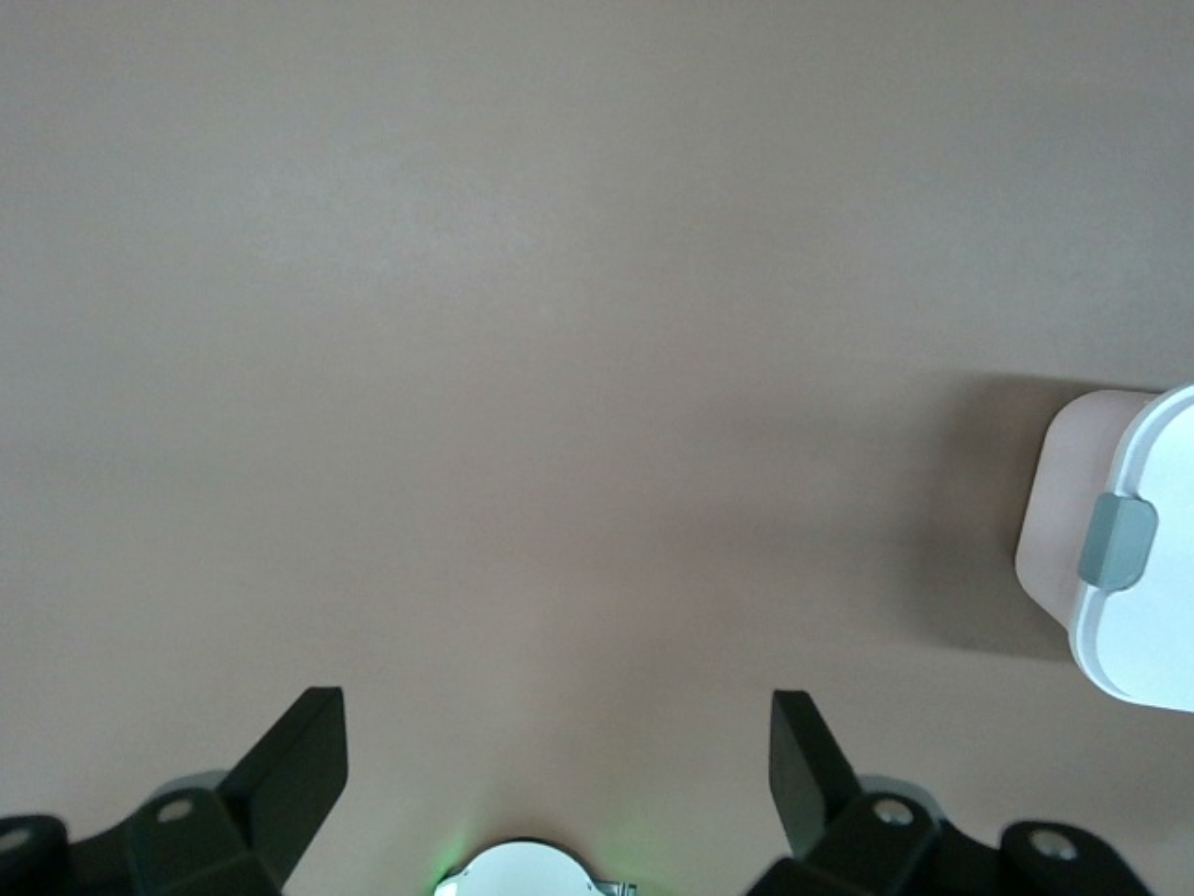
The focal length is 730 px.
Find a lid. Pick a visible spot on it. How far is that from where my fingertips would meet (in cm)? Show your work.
Where the fingertips would meet: at (557, 729), depth ≈ 16.4 cm
Lid: at (1133, 615), depth ≈ 49.8 cm
Forward = object depth - fingertip depth = 49.8 - 16.4 = 33.4 cm
Right of the fingertips ≈ 37.9 cm
Down from the fingertips ≈ 4.8 cm
Distance = sqrt(forward^2 + right^2 + down^2) = sqrt(33.4^2 + 37.9^2 + 4.8^2) = 50.7 cm
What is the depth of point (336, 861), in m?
0.741
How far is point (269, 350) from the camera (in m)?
0.638
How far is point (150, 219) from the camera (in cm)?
61.8
